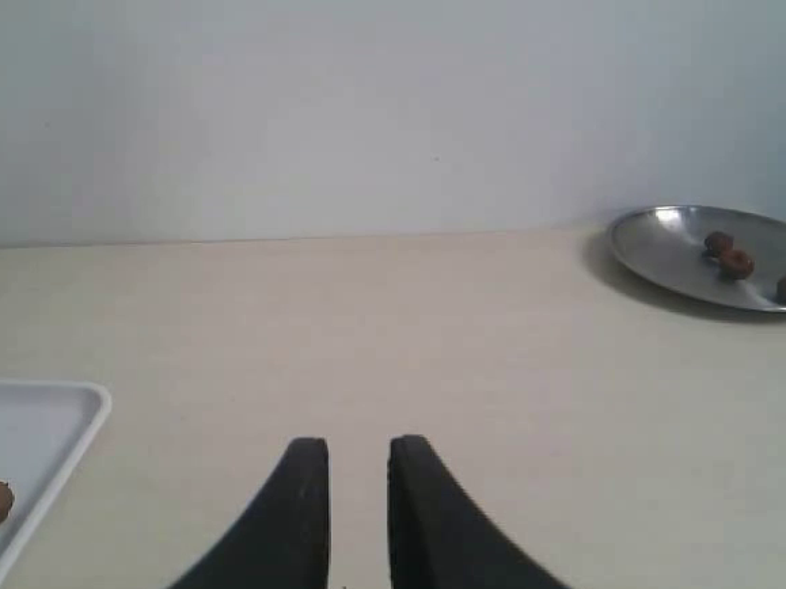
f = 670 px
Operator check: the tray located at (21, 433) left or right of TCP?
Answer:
left
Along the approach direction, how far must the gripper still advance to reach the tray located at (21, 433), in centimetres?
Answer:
27.4 centimetres
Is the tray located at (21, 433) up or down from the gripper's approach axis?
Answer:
down
